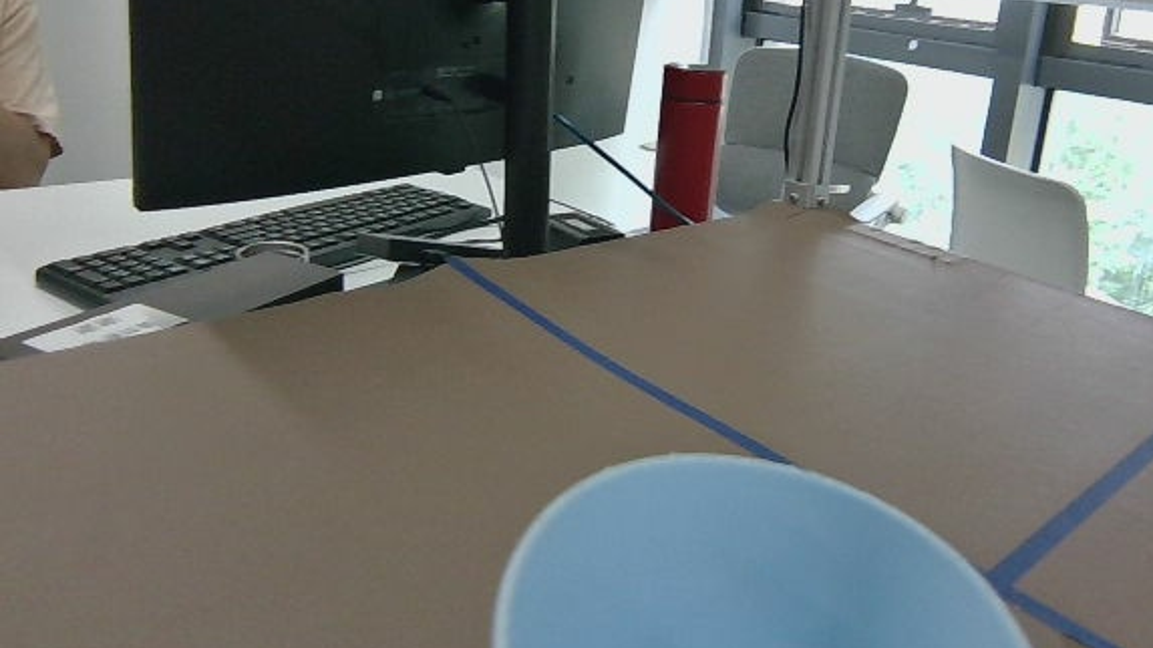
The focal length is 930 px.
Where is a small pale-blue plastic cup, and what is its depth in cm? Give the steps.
Location: (681, 572)
Edge pixels: (506, 573), (976, 573)
Apparent size = 976 - 506 = 470 px
True size ≈ 8.7 cm
Depth = focal length × true size / apparent size = 930 × 8.7 / 470 = 17.2 cm
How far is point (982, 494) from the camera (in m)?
0.436
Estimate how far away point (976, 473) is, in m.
0.454
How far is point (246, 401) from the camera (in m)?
0.456
